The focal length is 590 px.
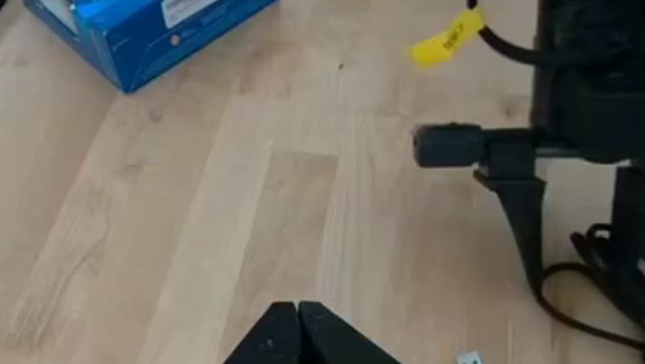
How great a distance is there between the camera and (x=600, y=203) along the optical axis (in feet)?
1.34

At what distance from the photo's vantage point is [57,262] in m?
0.38

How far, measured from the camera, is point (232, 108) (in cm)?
46.5

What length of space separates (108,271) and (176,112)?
146mm

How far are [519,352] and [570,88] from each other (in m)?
0.15

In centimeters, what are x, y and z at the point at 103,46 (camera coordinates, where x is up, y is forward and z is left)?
(10.3, 44.1, 16.7)

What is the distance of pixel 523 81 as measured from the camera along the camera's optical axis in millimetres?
480

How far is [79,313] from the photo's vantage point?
357mm

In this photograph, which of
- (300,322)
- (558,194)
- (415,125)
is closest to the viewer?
(300,322)

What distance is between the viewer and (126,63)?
45.7 centimetres

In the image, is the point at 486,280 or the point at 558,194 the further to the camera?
the point at 558,194

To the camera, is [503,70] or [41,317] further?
[503,70]

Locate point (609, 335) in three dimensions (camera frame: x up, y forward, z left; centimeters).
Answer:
(-8.7, 34.9, -15.9)

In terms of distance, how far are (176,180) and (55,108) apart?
0.14 m

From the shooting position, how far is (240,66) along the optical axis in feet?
1.62

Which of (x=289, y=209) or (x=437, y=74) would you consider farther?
(x=437, y=74)

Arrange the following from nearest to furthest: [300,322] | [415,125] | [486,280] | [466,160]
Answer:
[300,322] → [466,160] → [486,280] → [415,125]

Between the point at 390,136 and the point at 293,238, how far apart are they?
112 millimetres

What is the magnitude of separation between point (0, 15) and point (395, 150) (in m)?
0.40

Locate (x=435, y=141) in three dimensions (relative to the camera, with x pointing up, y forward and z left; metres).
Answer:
(0.021, 0.328, -0.058)

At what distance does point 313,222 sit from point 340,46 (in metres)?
0.17

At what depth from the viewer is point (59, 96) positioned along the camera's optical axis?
1.566 feet

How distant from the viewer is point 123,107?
46.8 centimetres
